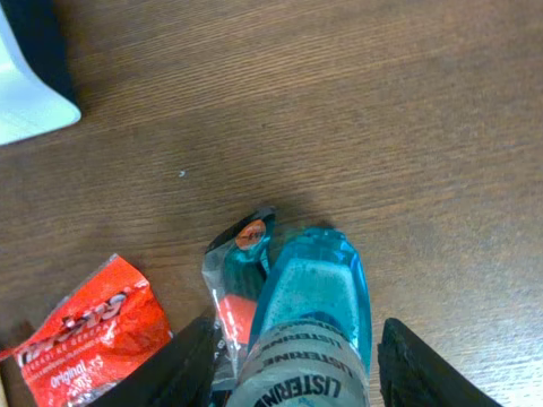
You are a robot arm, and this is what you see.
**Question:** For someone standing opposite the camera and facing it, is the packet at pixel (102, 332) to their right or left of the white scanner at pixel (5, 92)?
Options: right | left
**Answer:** left

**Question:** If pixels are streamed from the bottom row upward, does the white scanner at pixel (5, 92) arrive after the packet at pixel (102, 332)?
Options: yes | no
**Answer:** yes

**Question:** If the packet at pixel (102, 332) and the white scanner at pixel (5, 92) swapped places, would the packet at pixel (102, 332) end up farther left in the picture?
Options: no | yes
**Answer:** yes

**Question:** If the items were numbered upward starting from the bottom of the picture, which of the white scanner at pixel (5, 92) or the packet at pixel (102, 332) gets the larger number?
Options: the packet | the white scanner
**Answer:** the white scanner

